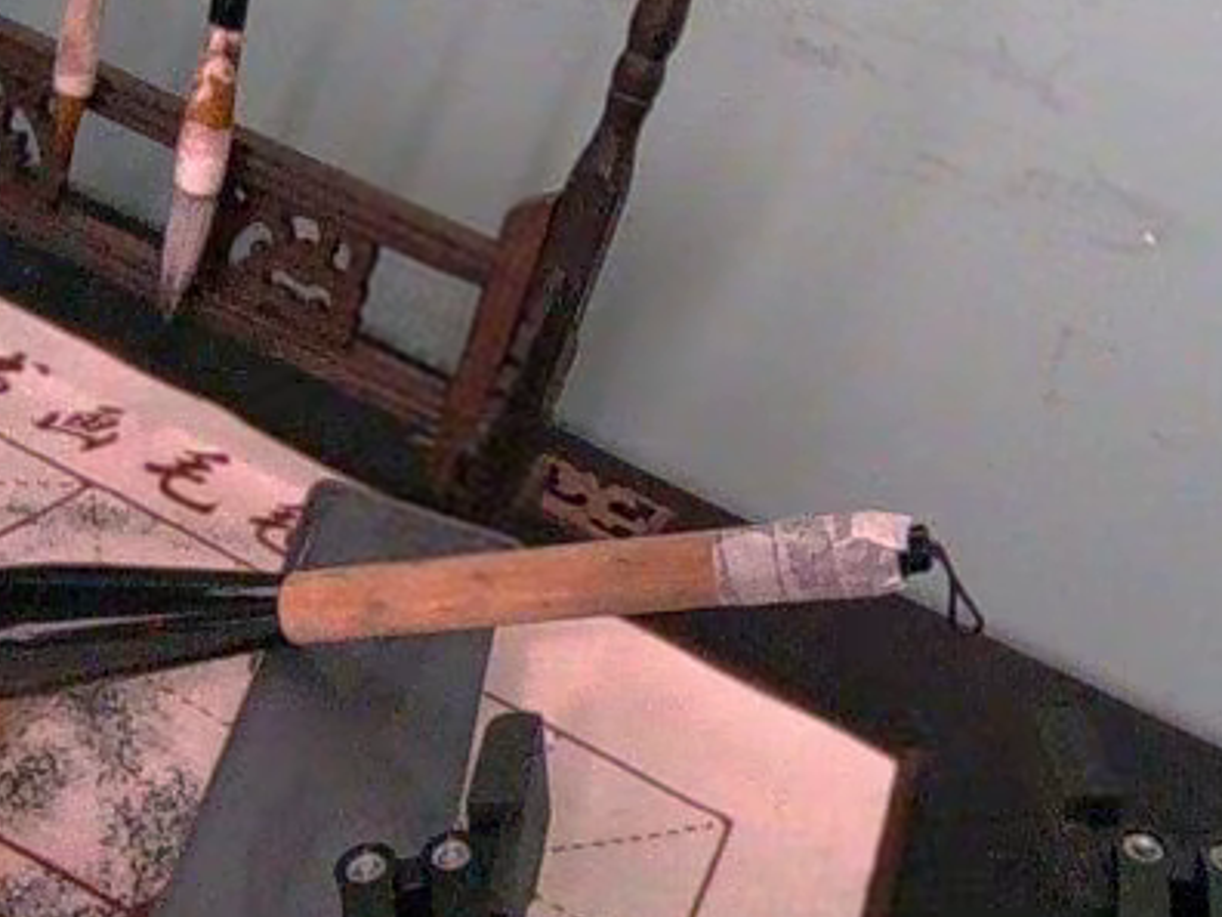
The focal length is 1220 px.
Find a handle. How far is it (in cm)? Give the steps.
Location: (834, 557)
Endpoints: (278, 603), (905, 551)
Apparent span = sqrt((905 - 278)**2 + (603 - 551)**2) = 629 px
True span ~ 11.3 cm
Distance = focal length * true span / apparent span = 1220 * 11.3 / 629 = 21.9 cm
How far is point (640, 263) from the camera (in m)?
0.436
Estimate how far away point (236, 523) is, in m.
0.348
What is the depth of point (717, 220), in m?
0.423
